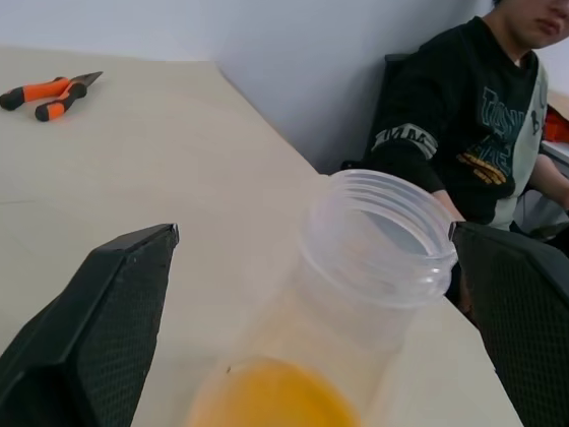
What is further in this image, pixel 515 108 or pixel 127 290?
pixel 515 108

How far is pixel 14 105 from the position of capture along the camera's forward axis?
0.422 metres

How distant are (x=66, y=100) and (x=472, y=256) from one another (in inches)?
18.19

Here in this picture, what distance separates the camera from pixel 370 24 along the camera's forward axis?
0.813m

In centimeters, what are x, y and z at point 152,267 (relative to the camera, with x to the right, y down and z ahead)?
(-2.8, 1.1, 8.5)

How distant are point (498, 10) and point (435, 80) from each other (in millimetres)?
232

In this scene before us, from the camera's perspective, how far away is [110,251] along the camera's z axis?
7.6 centimetres

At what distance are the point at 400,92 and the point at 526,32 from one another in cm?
29.4

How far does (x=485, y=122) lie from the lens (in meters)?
0.805

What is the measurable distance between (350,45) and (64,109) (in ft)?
1.922

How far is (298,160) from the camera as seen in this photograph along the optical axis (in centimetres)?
52.1

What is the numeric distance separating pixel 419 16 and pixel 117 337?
96.1 centimetres

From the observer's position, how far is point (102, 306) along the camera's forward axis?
0.063m

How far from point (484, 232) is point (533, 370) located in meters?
0.030

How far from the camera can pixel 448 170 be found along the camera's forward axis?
82.7 cm

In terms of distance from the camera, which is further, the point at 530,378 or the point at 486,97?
the point at 486,97

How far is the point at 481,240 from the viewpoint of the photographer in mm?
88

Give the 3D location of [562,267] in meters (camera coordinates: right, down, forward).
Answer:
(0.048, 0.009, 0.068)

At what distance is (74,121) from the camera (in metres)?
0.442

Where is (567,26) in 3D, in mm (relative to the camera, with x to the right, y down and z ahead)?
(549, -362, 755)
